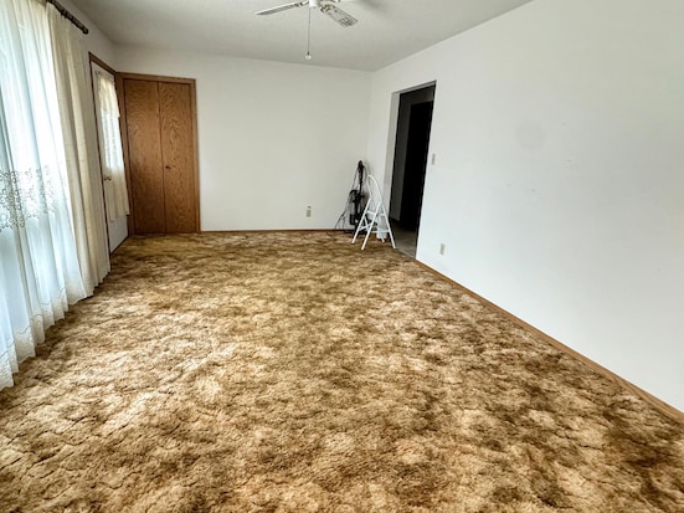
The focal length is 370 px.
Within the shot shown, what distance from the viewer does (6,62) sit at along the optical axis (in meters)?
2.06

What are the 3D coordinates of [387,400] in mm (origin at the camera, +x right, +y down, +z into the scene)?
(249, 796, 2083)

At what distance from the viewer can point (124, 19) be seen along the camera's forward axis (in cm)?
350

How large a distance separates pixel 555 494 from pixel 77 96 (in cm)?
403

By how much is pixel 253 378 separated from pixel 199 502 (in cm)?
81

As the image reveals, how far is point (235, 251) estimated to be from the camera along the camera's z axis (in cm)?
469

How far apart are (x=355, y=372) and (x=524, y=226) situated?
1.86 m

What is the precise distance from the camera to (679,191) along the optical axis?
2.11 metres

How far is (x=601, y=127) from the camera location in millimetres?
2477

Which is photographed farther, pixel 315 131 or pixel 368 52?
pixel 315 131

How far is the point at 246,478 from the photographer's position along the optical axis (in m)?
1.52

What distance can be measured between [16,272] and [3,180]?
532 millimetres

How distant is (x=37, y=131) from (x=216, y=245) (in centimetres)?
262

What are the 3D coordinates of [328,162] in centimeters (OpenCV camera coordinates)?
(-23, -149, 581)

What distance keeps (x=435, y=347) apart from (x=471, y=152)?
200 centimetres

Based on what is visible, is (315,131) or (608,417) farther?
(315,131)

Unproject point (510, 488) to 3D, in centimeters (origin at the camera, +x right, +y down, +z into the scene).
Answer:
(69, 96, 159)

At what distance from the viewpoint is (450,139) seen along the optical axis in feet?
12.9

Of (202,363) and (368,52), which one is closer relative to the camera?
(202,363)

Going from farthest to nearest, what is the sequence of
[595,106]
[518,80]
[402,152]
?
1. [402,152]
2. [518,80]
3. [595,106]

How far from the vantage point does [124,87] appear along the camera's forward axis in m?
4.71

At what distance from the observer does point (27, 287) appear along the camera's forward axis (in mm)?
2192

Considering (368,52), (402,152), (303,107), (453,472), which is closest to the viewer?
(453,472)
